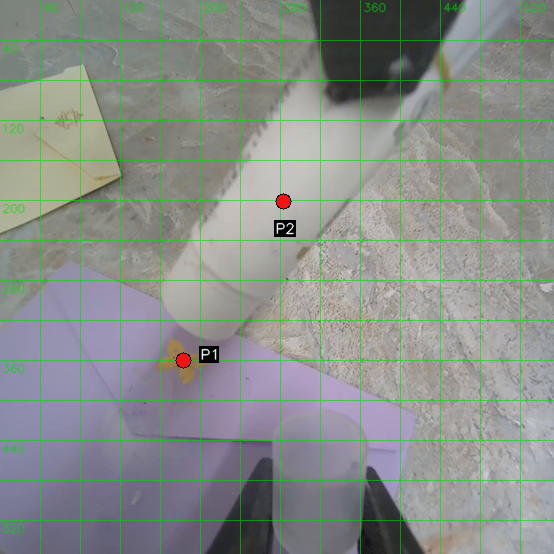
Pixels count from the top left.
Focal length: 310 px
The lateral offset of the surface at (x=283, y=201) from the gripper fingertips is 0.2 inches to the left.
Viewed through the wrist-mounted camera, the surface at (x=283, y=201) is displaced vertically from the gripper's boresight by 3.0 inches up.
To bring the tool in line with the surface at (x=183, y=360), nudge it left.
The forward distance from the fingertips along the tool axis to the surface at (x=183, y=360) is 2.6 inches.
